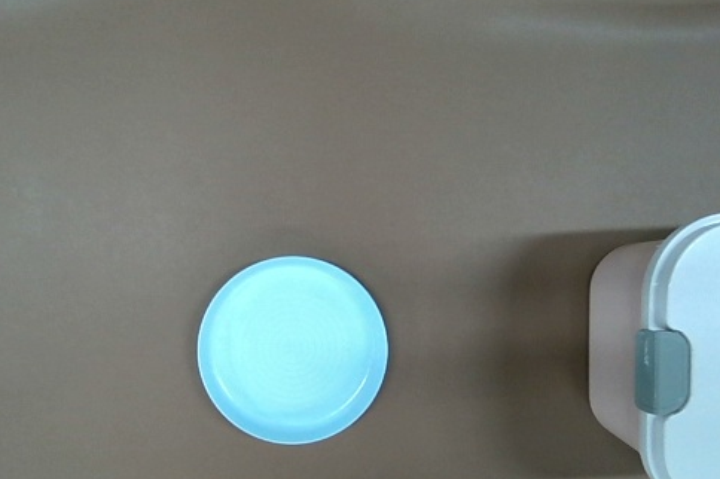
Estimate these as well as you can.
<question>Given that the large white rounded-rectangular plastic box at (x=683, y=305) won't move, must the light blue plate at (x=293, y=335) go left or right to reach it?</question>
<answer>Right</answer>
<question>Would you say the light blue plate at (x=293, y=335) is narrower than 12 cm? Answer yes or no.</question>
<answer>No</answer>
